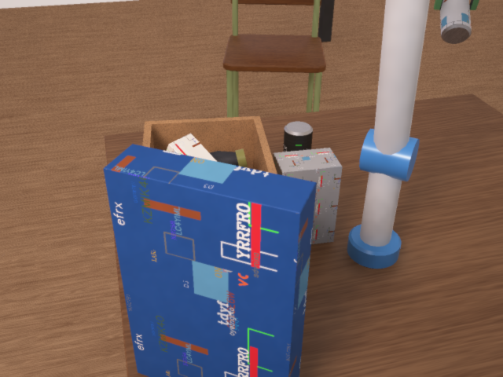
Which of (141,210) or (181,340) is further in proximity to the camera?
(181,340)

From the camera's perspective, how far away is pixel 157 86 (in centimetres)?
322.9

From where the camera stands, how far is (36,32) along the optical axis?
4063mm

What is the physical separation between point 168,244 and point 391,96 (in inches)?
13.88

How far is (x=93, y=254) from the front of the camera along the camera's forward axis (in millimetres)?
1952

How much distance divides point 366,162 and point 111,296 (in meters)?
1.237

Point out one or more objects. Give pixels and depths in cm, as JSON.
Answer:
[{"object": "box", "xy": [211, 264], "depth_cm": 54.6}]

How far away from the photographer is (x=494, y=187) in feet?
3.540

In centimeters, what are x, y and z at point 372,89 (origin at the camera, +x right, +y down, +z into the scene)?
(71.8, -58.7, 321.7)

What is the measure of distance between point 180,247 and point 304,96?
8.786 feet

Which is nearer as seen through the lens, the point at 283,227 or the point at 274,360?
the point at 283,227

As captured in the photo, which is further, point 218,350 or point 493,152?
point 493,152

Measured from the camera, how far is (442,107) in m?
1.390

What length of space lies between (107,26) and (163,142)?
360.1 centimetres

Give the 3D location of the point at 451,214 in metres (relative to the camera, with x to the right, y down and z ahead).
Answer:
(0.370, 0.049, 1.000)

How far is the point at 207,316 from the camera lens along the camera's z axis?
59.1cm

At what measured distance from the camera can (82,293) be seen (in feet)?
5.874

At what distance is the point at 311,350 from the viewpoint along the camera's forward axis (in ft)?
2.416
